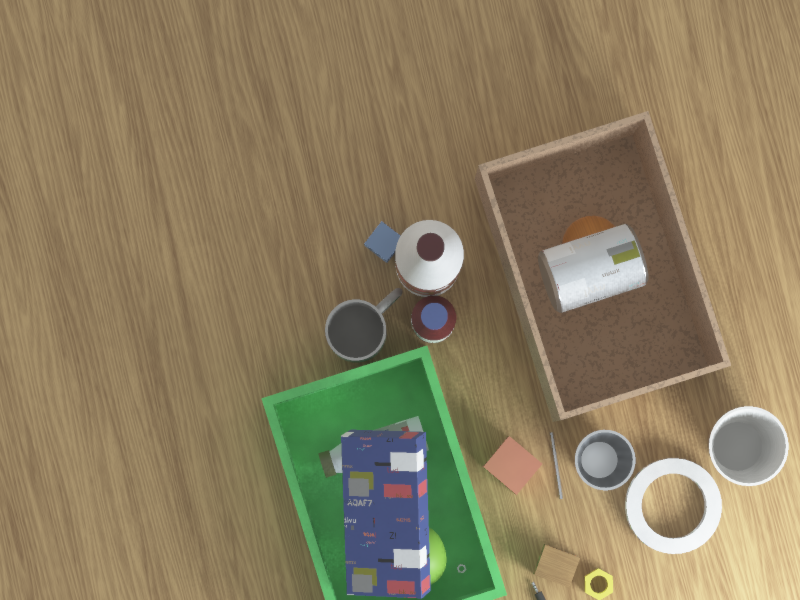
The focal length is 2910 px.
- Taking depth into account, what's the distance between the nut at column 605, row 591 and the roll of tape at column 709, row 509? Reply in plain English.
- 0.15 m
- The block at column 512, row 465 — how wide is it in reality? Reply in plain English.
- It measures about 0.05 m.
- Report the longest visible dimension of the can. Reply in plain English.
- 0.12 m, roughly.
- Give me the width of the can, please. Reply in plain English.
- Just about 0.07 m.
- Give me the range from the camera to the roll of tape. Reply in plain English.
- Maybe 3.39 m.
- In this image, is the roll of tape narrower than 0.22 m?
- yes
